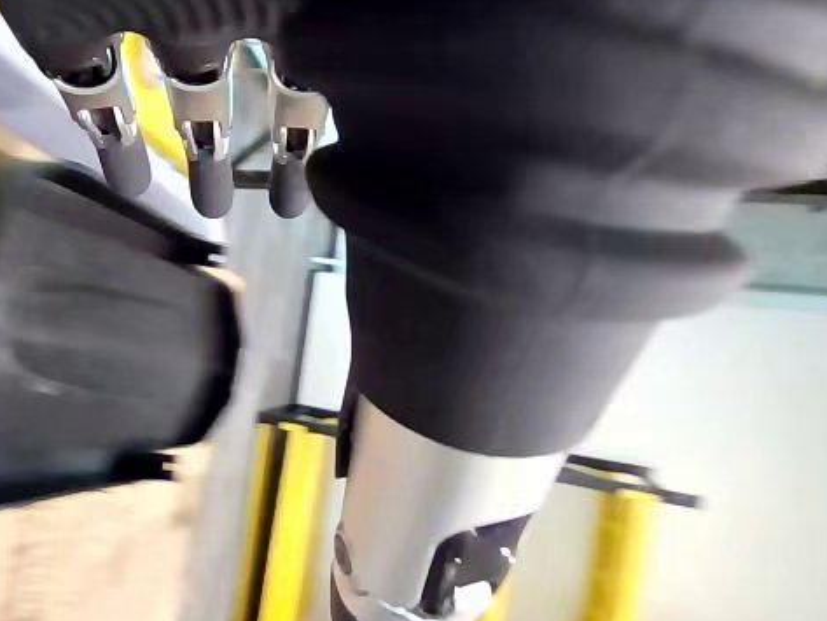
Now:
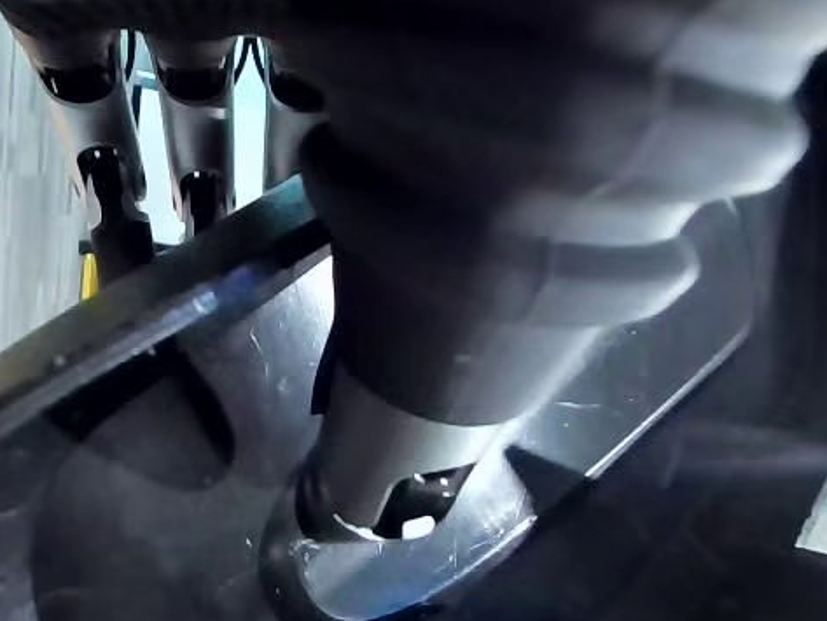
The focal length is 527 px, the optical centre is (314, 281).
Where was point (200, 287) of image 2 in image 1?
moved
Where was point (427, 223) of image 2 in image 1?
moved
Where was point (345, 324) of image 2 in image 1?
on the gripper
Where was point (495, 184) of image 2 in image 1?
on the gripper
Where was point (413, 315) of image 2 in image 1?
on the gripper
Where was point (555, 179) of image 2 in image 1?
on the gripper
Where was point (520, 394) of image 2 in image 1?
on the gripper
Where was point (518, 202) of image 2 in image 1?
on the gripper
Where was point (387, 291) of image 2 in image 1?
on the gripper
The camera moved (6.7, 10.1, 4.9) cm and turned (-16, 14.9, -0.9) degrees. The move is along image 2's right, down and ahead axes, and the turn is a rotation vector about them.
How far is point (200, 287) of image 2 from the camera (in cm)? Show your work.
Match in image 1: it moved, so can't triangulate
Estimated depth ≈ 8.2 cm
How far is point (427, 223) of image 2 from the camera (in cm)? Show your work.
Match in image 1: it moved, so can't triangulate
Estimated depth ≈ 6.5 cm
